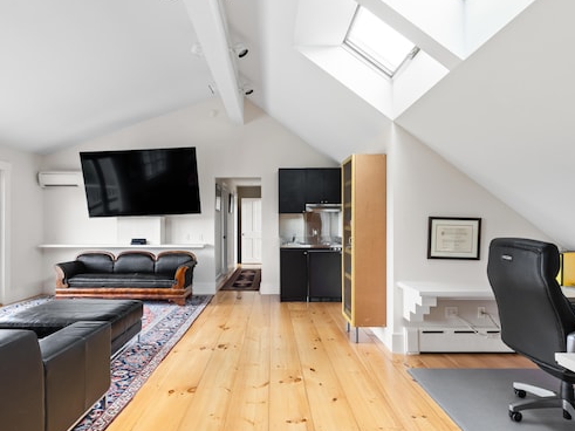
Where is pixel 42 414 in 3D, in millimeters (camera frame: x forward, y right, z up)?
(1485, -1053, -854)

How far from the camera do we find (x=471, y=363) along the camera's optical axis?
3.23 meters

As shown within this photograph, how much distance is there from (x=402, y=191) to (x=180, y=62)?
10.2ft

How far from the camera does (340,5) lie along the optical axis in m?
2.84

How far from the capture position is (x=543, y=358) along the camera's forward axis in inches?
83.2

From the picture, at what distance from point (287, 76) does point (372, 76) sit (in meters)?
1.05

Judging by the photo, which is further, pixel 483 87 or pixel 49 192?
pixel 49 192

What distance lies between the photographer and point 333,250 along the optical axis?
5572mm

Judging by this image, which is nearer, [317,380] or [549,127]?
[549,127]

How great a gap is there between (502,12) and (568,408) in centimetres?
216

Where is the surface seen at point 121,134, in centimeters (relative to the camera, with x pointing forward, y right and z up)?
(618, -292, 143)

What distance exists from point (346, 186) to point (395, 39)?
5.30 ft

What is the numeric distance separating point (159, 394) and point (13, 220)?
445 centimetres

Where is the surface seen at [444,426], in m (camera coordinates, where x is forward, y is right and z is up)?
(2.20, 0.92, -1.25)

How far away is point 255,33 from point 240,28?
16 cm

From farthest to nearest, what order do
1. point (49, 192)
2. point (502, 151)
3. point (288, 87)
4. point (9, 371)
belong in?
point (49, 192), point (288, 87), point (502, 151), point (9, 371)

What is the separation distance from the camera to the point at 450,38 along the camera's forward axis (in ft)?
6.99

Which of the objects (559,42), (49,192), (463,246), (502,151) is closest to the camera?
(559,42)

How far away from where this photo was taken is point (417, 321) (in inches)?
135

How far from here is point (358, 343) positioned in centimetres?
370

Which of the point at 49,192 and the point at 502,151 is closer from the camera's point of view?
the point at 502,151

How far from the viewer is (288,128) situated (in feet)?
20.3

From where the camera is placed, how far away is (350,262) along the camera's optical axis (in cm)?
405
